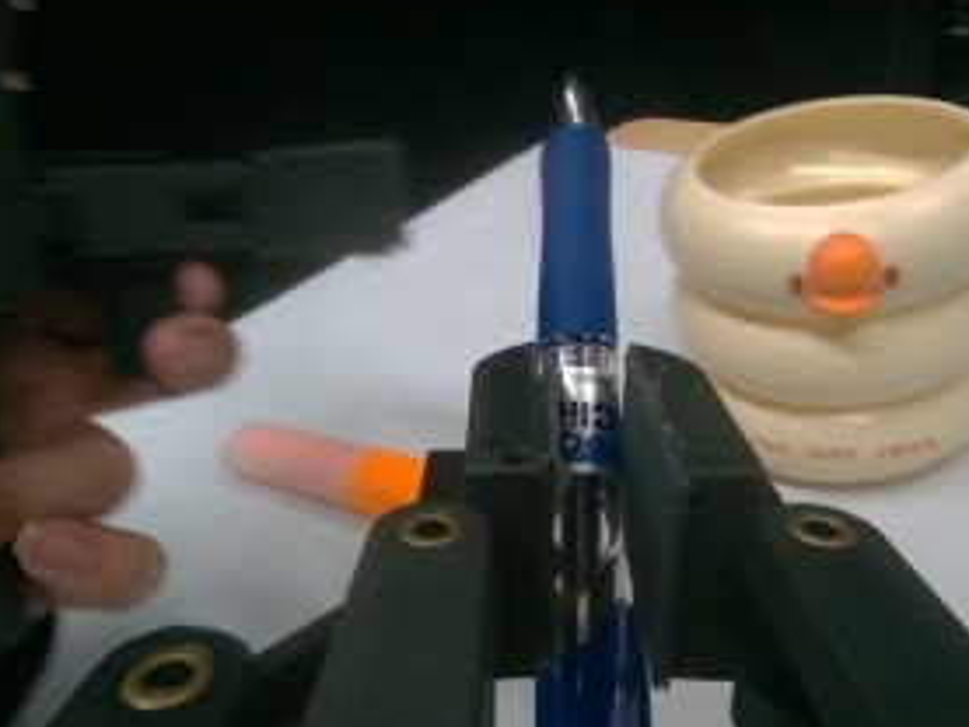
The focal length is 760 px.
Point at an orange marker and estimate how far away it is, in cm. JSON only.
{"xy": [327, 466], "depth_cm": 30.2}
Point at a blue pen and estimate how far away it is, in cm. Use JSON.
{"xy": [575, 253], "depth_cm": 9.7}
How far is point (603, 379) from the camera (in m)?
0.089
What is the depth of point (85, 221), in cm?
15.5
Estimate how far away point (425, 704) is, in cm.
4.9
